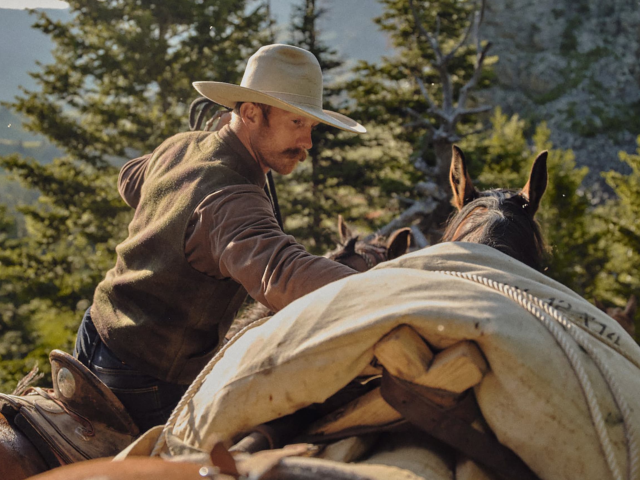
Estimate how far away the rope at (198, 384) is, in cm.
141.1
